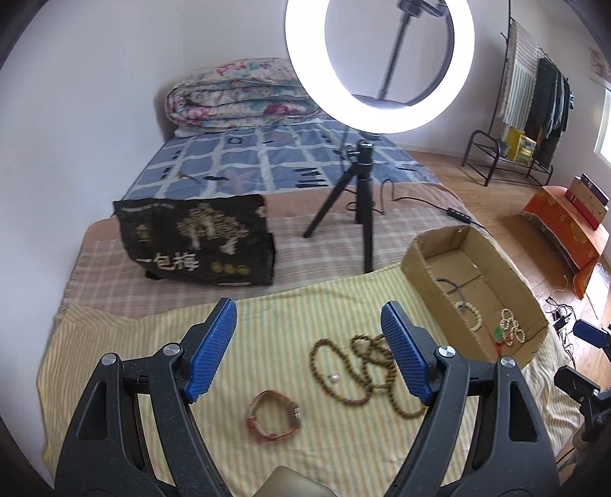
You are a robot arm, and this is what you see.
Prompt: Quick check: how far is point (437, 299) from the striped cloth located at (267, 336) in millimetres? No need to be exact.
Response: 232

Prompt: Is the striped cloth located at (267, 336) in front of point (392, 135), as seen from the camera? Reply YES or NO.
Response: YES

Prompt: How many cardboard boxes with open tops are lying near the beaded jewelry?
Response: Just one

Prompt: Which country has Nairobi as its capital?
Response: Kenya

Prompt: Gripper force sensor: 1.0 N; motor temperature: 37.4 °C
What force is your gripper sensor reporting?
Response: The gripper force sensor reports 1.0 N.

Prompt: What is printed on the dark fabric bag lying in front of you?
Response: It has a pale tree design and some light-colored characters printed on it.

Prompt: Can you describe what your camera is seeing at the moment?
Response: I see a bedroom where beads, a bracelet and a box sit on a striped cloth in front of my grippers, with a dark bag, a lit ring light on a tripod, a bed and a clothes rack behind them.

